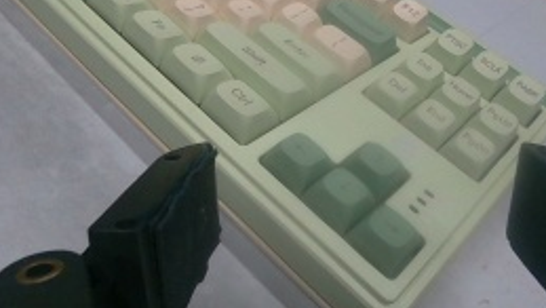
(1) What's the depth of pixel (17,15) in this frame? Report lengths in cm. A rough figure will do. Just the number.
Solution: 21
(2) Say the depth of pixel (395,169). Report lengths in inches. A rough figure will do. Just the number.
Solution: 6
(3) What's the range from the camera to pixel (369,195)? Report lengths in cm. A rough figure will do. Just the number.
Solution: 14
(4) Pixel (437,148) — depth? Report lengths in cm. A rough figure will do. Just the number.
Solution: 17
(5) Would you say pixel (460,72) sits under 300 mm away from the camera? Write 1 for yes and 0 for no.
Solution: 1
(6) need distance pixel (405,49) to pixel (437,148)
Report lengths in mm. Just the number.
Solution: 59
